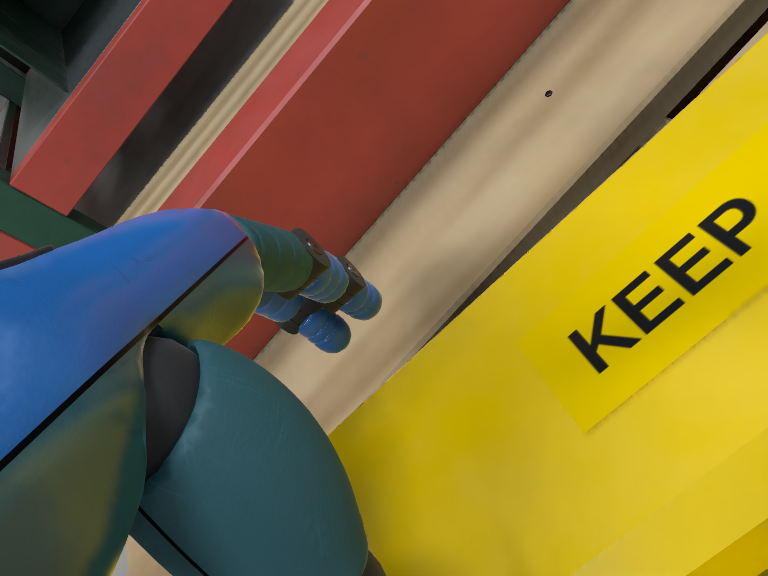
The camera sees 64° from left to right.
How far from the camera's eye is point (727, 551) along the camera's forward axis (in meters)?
0.13

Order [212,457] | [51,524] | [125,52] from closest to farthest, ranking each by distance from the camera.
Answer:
[51,524], [212,457], [125,52]

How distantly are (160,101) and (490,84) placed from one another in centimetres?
115.6

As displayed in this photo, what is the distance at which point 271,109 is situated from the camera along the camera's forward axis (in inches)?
12.07

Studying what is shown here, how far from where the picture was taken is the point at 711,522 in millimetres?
131

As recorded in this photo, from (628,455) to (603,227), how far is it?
0.07 meters

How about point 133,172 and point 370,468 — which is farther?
point 133,172

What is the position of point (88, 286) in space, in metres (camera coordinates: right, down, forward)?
(-0.039, 0.000, 0.080)

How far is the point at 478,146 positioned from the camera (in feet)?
1.09

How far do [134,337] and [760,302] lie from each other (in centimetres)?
13.3

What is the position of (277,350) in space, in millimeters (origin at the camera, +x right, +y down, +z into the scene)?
(-64, 37, 365)

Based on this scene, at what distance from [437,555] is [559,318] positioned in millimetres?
73

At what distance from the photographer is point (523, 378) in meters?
0.17

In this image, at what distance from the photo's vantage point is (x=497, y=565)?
151mm

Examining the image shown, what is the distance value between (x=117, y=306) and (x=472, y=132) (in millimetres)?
288

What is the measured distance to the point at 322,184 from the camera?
1.094ft

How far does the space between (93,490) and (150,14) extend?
0.96 metres

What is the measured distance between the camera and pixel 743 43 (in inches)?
14.99

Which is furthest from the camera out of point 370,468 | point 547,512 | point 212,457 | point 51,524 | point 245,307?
point 370,468

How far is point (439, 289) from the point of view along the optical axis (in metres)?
0.30

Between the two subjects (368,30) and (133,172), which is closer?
(368,30)

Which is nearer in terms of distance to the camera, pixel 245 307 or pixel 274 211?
pixel 245 307

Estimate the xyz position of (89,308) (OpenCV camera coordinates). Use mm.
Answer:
(-37, 3, 76)
